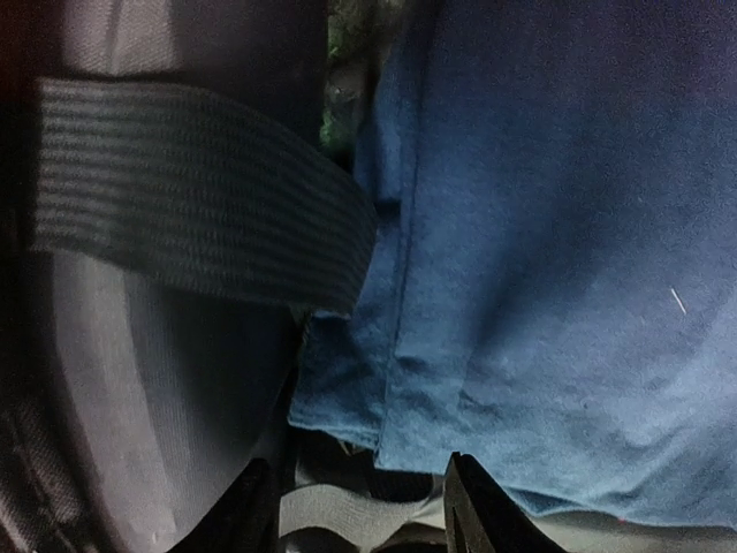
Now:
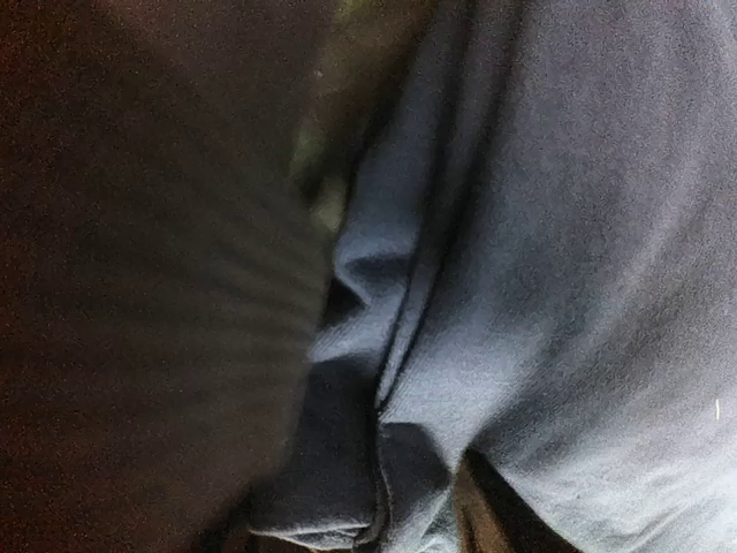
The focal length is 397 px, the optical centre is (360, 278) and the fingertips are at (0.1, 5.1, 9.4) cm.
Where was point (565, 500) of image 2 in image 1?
[574, 409]
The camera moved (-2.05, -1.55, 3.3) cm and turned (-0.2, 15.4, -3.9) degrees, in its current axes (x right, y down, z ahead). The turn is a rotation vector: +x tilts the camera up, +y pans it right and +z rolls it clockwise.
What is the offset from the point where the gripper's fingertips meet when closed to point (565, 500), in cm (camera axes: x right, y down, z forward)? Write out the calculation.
Same point in image 1: (574, 409)
Lens distortion: too large to triangulate
Depth ≈ 7.8 cm
Right of the camera ≈ 5.0 cm
Down from the camera ≈ 5.4 cm
Offset = (right, down, depth) − fingertips = (5.0, 5.4, 7.8) − (0.1, 5.1, 9.4) = (4.9, 0.3, -1.6) cm
Is that point where the fingertips would close? maybe
